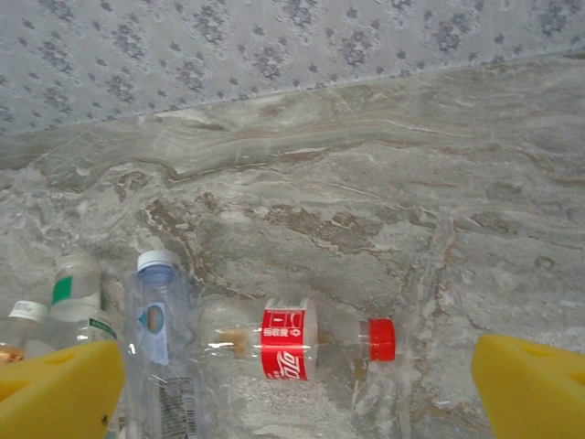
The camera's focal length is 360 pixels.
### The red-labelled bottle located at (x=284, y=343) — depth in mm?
247 mm

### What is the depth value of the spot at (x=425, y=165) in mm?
374 mm

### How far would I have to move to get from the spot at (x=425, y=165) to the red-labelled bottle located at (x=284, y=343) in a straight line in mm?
240 mm

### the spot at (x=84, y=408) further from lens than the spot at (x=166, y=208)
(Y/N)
N

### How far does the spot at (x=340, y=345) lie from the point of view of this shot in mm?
297 mm

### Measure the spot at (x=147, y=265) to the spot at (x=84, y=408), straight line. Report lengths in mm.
270 mm

